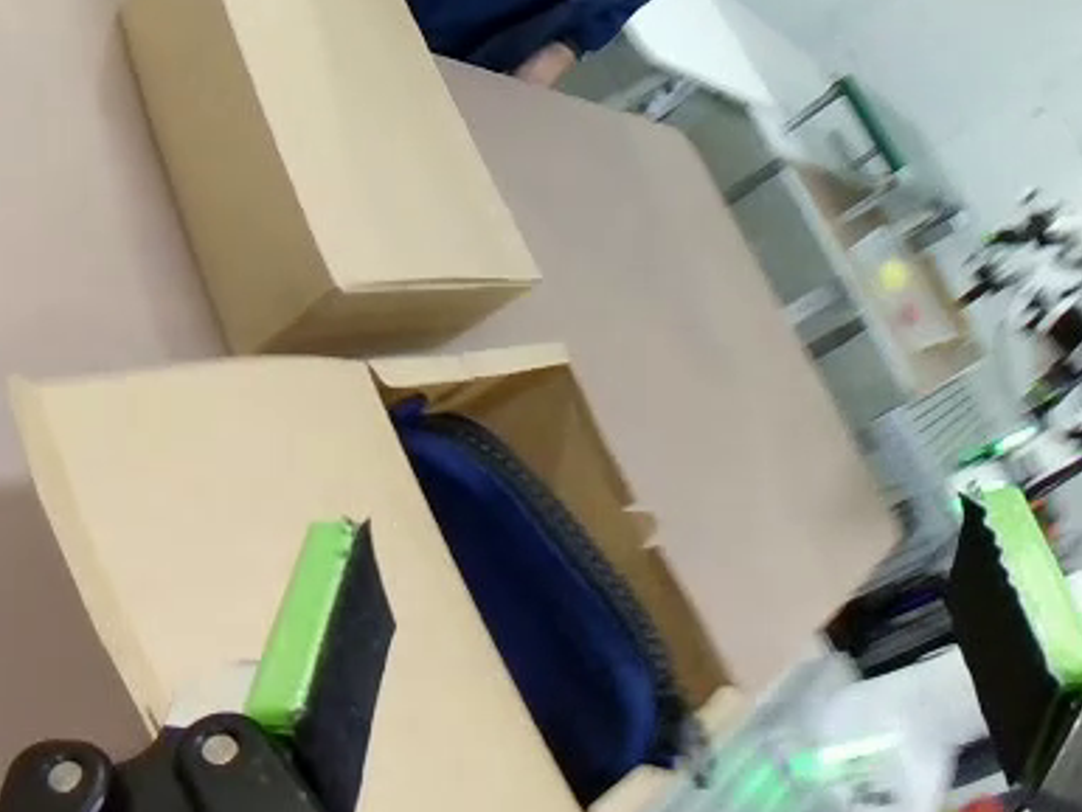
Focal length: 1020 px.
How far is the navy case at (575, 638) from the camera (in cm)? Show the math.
True size ~ 19.1 cm
Endpoints: (465, 417), (640, 767)
Apparent size = sqrt((640 - 465)**2 + (767 - 417)**2) = 391 px
Depth = focal length * true size / apparent size = 1020 * 19.1 / 391 = 49.8 cm
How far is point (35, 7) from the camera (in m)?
0.49
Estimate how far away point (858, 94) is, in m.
2.10
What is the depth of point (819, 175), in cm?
224.6
